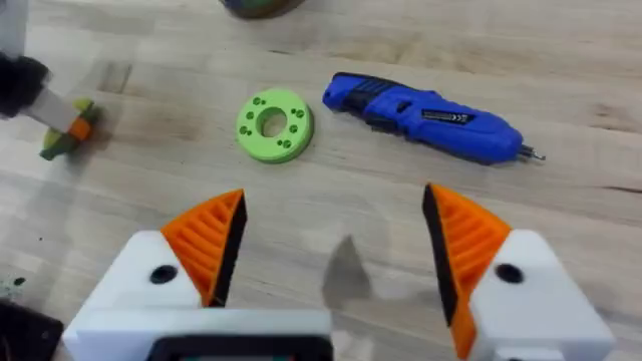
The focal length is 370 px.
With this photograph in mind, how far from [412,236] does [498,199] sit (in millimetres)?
92

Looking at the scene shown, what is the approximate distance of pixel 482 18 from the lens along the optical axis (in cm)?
42.0

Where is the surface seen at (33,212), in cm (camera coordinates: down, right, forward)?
(4.8, -38.1, 47.7)

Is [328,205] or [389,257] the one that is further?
[328,205]

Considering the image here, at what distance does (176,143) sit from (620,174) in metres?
0.483

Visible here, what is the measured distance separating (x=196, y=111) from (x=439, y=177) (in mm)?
308

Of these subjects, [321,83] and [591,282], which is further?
[321,83]

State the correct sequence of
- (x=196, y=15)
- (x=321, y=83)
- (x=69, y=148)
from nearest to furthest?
(x=321, y=83), (x=69, y=148), (x=196, y=15)

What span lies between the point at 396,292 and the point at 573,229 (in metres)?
0.176

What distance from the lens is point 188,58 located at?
0.494m

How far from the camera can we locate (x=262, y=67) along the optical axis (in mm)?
465

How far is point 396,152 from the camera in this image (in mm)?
399

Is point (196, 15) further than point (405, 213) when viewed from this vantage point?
Yes

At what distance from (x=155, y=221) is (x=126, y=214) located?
0.042 metres

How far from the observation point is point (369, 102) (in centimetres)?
38.3

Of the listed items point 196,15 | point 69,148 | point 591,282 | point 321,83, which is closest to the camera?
point 591,282

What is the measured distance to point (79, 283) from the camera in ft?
1.432

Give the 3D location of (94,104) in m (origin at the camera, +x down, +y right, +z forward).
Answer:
(-0.097, -0.318, 0.505)

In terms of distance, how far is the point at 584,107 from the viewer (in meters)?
0.371

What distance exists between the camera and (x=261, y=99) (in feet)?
1.409

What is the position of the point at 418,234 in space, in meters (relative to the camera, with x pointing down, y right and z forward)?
(0.060, 0.094, 0.371)

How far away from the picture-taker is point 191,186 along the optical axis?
440mm

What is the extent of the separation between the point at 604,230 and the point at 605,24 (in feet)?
0.725
